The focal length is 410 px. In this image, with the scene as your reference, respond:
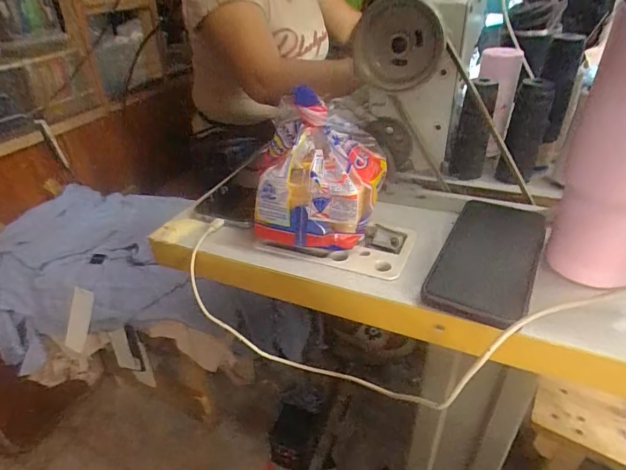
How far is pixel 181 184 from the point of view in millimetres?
1168

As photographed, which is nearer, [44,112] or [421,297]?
[421,297]

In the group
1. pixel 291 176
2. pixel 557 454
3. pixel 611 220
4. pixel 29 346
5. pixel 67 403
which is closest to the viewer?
pixel 611 220

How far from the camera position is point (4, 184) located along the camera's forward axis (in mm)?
806

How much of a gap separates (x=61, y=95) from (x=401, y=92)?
759 millimetres

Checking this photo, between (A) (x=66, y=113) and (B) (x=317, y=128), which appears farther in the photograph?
(A) (x=66, y=113)

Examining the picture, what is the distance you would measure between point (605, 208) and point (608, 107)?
0.073 meters

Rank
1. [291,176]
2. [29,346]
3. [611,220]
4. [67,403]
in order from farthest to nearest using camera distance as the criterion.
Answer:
[67,403] > [29,346] > [291,176] > [611,220]

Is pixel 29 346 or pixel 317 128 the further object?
pixel 29 346

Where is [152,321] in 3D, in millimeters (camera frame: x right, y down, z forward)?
(-282, 152, 724)

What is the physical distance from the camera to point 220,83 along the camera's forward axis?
84.7 cm

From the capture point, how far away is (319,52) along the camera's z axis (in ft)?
3.139

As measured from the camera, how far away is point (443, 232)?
0.408 m

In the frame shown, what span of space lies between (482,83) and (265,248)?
0.299m

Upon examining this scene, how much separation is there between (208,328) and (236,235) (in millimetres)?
439

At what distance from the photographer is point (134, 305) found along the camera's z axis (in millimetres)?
737

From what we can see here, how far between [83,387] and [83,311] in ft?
1.499

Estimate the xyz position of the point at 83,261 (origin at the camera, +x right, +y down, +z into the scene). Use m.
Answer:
(-0.432, 0.050, 0.771)

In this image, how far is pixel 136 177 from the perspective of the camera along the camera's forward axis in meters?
1.168

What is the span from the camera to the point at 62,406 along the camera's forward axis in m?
1.075

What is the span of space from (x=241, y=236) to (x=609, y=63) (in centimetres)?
34.0

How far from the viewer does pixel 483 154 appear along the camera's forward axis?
1.705ft

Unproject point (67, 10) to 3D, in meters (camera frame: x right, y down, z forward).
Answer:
(-0.490, -0.447, 0.820)
